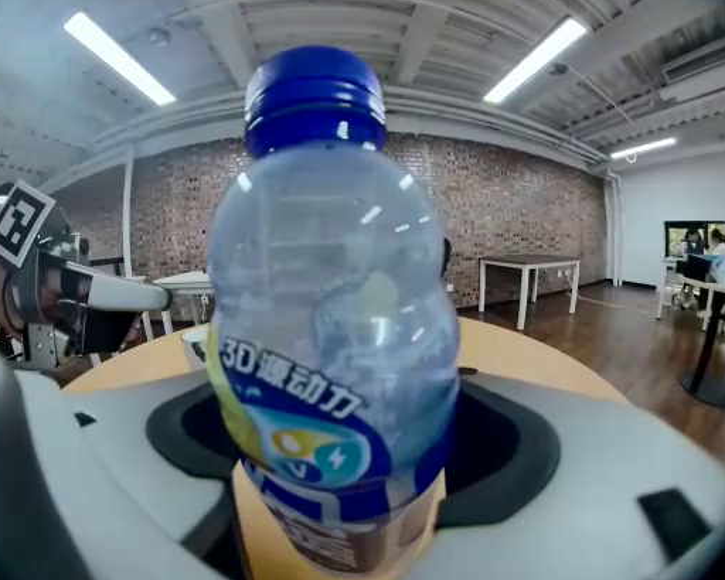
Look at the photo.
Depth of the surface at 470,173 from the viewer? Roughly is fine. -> about 94 in
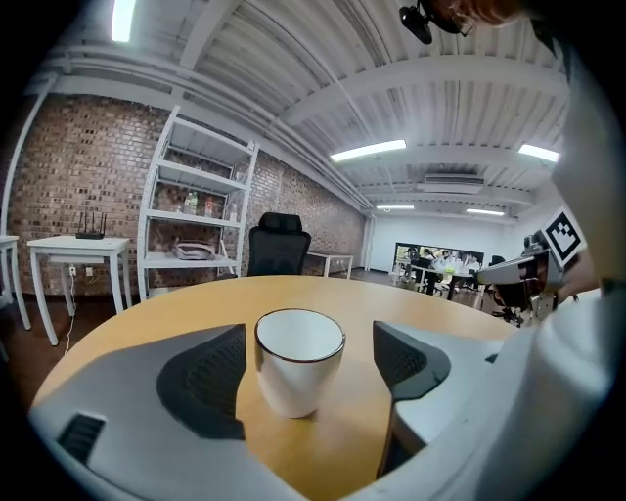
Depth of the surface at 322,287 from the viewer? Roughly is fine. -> about 22 in
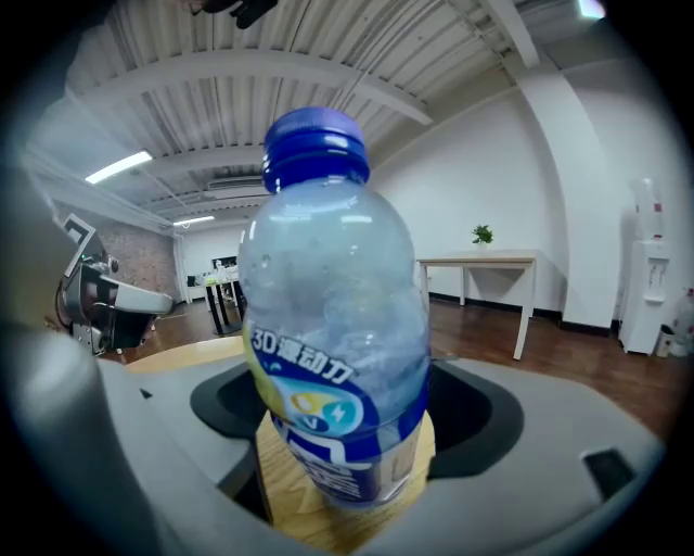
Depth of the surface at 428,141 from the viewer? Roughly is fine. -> about 73 in
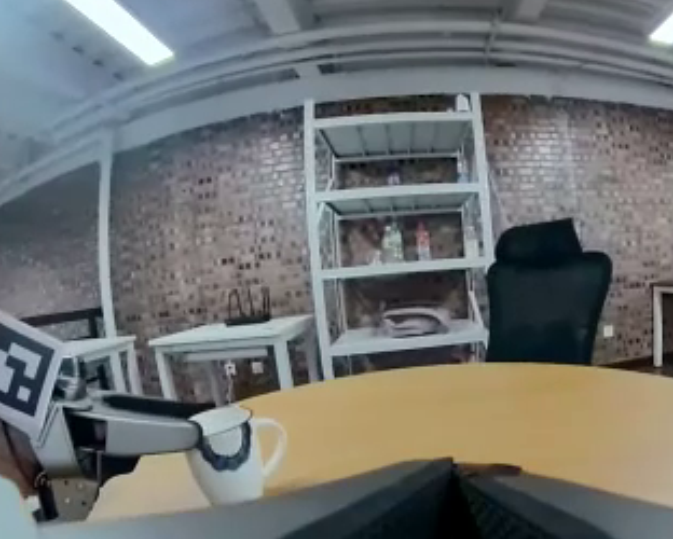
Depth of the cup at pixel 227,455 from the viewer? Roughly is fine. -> about 11 in
